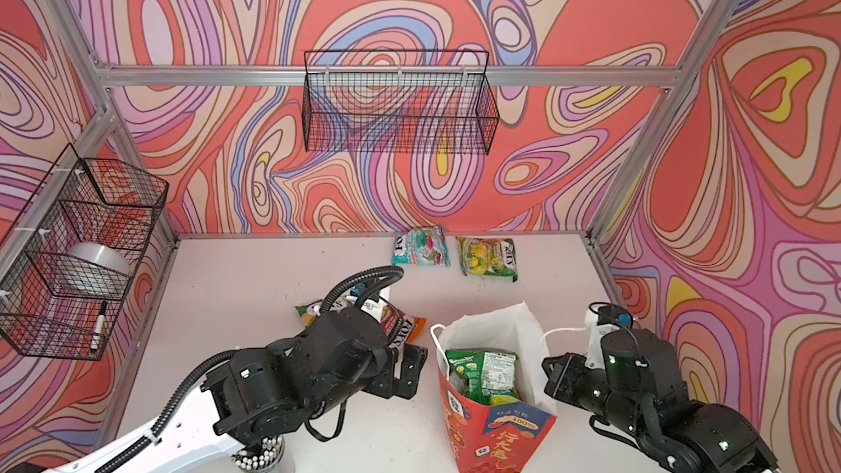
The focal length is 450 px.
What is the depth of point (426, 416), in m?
0.906
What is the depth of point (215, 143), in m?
1.064
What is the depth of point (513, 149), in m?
1.090
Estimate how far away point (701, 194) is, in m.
0.886
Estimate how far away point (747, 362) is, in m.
0.774
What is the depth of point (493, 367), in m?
0.801
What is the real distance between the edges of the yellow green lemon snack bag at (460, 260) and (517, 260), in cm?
14.5
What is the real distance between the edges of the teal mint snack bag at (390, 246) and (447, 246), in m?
0.154
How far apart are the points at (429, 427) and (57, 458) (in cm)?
69.2
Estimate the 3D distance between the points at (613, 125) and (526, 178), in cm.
22.2
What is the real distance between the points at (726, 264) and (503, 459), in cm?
54.6
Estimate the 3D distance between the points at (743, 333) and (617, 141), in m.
0.520
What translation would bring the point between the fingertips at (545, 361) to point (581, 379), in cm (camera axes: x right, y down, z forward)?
0.2, 0.4, -11.0
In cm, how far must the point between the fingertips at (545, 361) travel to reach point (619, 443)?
18.4
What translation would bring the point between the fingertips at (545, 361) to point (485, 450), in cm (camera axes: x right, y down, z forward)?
-7.8, 16.3, 6.0
